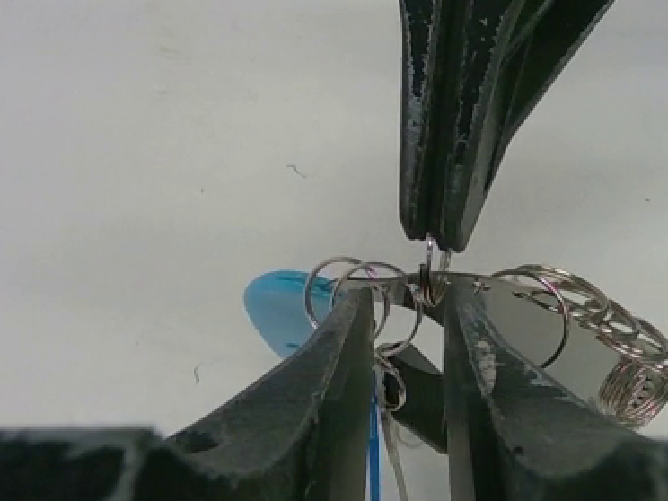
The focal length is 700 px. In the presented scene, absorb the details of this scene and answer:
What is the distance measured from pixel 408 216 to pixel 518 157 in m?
0.272

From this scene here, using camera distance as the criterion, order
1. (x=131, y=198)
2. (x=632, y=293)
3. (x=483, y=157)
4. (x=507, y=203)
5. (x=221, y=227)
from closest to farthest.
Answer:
1. (x=483, y=157)
2. (x=632, y=293)
3. (x=507, y=203)
4. (x=221, y=227)
5. (x=131, y=198)

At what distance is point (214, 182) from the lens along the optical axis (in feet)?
1.420

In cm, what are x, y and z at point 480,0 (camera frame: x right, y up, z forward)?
(2.4, 4.2, 11.4)

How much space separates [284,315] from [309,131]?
26.1 cm

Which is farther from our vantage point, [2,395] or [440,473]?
[2,395]

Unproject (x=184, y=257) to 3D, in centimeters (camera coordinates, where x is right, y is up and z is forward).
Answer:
(-8.2, -0.3, 40.1)

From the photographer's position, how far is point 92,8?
23.64 inches

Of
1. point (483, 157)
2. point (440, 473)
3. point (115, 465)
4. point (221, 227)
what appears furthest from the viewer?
point (221, 227)

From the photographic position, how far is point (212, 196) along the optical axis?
16.74 inches

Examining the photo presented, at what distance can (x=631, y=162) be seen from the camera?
36.4 cm

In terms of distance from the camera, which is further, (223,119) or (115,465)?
(223,119)

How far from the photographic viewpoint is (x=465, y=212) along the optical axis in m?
0.132

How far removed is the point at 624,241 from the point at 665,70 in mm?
136

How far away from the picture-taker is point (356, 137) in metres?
0.427

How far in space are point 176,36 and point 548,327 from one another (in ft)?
1.526

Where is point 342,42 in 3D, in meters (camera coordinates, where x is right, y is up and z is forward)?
(0.006, 0.147, 0.491)

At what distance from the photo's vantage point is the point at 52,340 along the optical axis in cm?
38.8

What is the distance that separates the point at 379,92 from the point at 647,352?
0.318 meters

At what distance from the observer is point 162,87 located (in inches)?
19.94

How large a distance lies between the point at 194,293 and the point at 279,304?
0.649 feet

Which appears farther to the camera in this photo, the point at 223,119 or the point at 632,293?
the point at 223,119

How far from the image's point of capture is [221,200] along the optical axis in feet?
1.382
